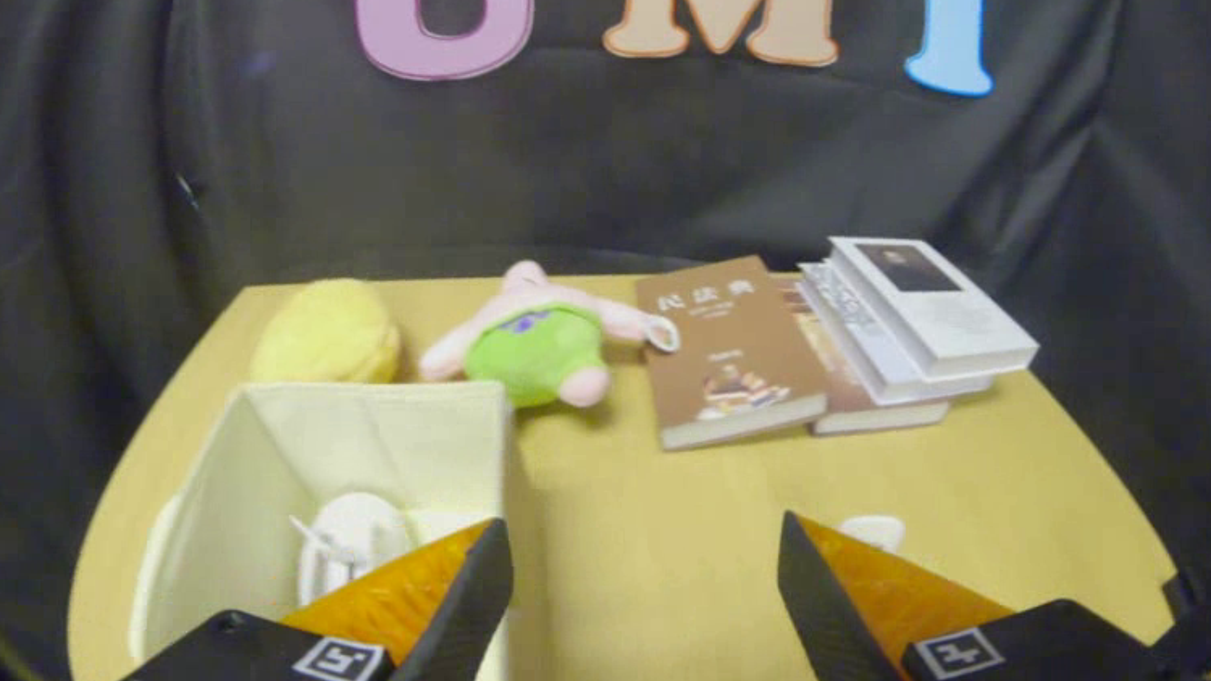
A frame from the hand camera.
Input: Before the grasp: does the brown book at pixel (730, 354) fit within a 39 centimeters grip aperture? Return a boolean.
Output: True
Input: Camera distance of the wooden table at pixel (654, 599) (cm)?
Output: The wooden table at pixel (654, 599) lies at roughly 35.8 centimeters from the camera.
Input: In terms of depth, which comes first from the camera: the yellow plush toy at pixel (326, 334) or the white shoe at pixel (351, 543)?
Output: Checking the yellow plush toy at pixel (326, 334) against the white shoe at pixel (351, 543), the one with less depth is the white shoe.
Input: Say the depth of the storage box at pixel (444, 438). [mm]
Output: From where the picture was taken, the storage box at pixel (444, 438) is about 334 millimeters away.
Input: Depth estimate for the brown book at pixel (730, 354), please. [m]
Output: The z-distance from the camera to the brown book at pixel (730, 354) is 0.536 meters.
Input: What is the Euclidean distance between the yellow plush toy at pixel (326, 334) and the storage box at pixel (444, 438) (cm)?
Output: The 3D distance between the yellow plush toy at pixel (326, 334) and the storage box at pixel (444, 438) comes to 24.4 centimeters.
